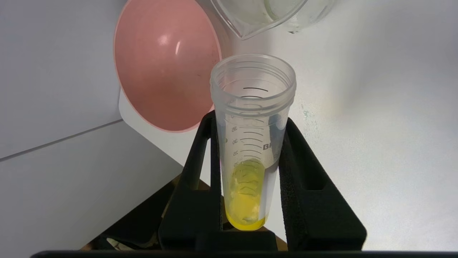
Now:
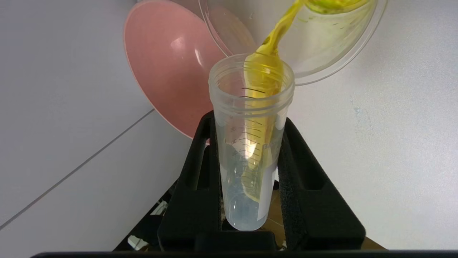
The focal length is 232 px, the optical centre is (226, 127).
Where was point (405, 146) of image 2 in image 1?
[343, 146]
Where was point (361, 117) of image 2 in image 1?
[309, 120]
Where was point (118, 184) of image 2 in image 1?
[48, 196]
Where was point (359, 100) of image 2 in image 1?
[308, 104]
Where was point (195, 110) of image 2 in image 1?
[165, 104]
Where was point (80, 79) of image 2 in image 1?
[57, 55]
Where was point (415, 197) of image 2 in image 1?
[352, 200]
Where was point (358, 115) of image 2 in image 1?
[307, 118]
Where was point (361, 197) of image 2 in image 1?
hidden
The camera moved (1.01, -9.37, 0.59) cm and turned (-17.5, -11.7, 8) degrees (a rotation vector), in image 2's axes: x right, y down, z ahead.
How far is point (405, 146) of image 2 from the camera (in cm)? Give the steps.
Match in image 1: (343, 146)
Lens distortion: small
Without the rotation = (343, 146) rotated by (17.5, 11.7, -8) degrees = (413, 48)
Parallax in y = 48 - 146 = -98 px
Pixels from centre = 48 - 127 = -79 px
Depth = (focal length * move down - pixels from centre * move ahead) / parallax = (232 * (-9.37) - (-79) * 0.59) / (-98) = (-2173.84 - (-46.61)) / (-98) = -2127.23 / (-98) = 21.7 cm
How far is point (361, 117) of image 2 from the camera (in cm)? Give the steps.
Match in image 1: (309, 120)
Lens distortion: small
Without the rotation = (309, 120) rotated by (17.5, 11.7, -8) degrees = (369, 23)
Parallax in y = 23 - 117 = -94 px
Pixels from centre = 23 - 127 = -104 px
Depth = (focal length * move down - pixels from centre * move ahead) / parallax = (232 * (-9.37) - (-104) * 0.59) / (-94) = (-2173.84 - (-61.36)) / (-94) = -2112.48 / (-94) = 22.5 cm
